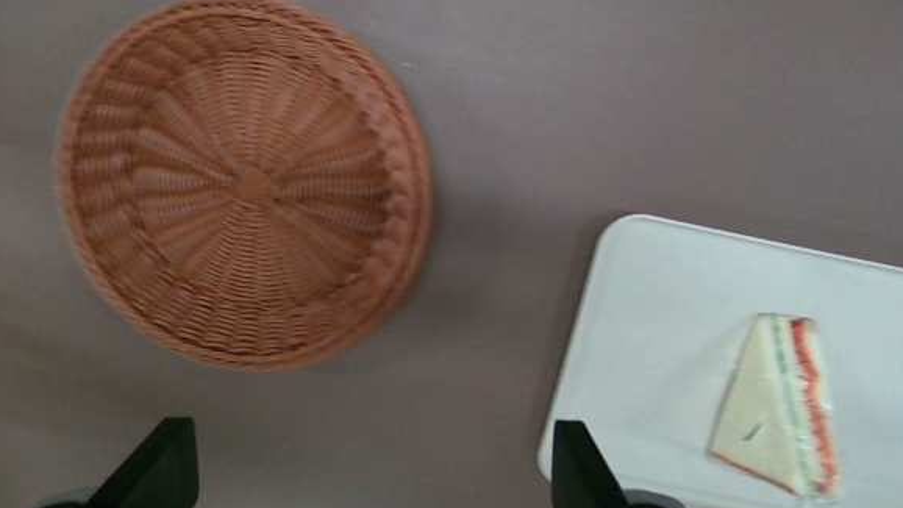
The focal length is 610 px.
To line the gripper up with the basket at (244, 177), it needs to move 5.3 inches to the left.
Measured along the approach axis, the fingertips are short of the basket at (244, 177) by 13.8 inches.
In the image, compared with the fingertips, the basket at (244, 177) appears higher.
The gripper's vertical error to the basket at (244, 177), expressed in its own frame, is 1.6 inches up.
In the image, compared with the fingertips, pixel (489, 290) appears higher.
